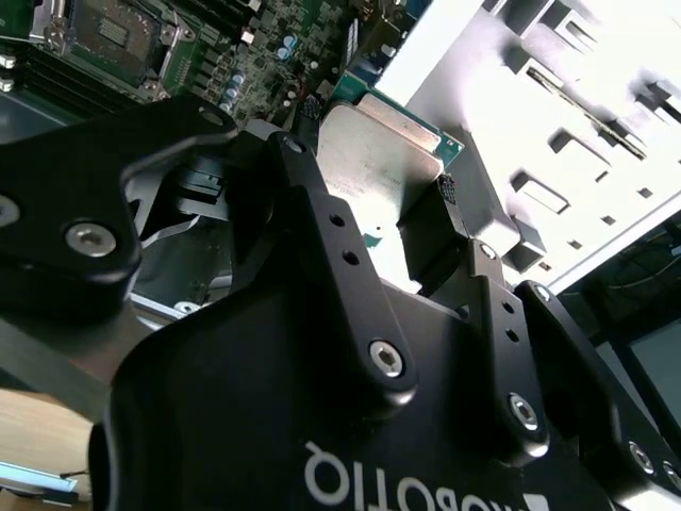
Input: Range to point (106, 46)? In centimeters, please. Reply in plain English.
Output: Point (106, 46) has a depth from the camera of 31.2 cm.
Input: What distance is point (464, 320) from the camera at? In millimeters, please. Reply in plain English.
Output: Point (464, 320) appears at a camera distance of 104 mm.
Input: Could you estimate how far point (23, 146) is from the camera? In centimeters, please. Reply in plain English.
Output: The distance from the camera to point (23, 146) is 7.2 cm.
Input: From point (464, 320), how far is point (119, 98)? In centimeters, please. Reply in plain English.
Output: The 3D distance between point (464, 320) and point (119, 98) comes to 34.6 cm.
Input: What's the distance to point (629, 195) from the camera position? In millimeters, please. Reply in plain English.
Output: Point (629, 195) is at a depth of 408 mm.
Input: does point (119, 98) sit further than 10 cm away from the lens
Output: yes
